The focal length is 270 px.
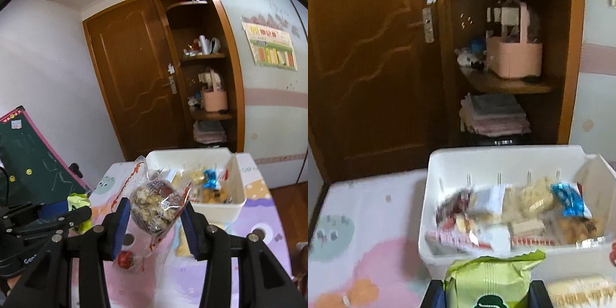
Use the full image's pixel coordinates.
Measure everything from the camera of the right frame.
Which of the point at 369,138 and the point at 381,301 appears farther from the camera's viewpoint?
the point at 369,138

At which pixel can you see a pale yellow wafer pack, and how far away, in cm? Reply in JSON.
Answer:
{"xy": [591, 306], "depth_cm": 27.7}

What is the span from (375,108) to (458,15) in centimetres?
68.0

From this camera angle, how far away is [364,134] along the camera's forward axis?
1574 millimetres

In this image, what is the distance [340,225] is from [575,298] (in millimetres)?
428

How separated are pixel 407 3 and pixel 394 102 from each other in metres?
0.563

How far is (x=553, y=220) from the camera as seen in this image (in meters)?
0.410

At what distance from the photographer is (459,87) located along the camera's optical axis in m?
1.501

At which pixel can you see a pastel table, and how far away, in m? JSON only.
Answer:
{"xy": [377, 274], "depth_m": 0.376}

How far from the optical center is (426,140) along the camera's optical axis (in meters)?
1.664

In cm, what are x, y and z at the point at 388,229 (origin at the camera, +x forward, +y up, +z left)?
(45.7, -12.9, 13.1)

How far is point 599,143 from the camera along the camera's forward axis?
106.9cm

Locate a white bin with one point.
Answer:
(440, 250)

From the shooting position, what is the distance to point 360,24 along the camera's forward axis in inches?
49.46

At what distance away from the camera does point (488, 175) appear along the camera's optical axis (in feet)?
1.716

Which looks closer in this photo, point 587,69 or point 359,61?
point 587,69

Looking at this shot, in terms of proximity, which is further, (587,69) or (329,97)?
(329,97)

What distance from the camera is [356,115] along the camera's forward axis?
4.944 ft

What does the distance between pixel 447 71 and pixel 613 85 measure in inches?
33.28

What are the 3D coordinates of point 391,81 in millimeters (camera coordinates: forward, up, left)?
(1449, 410, 384)
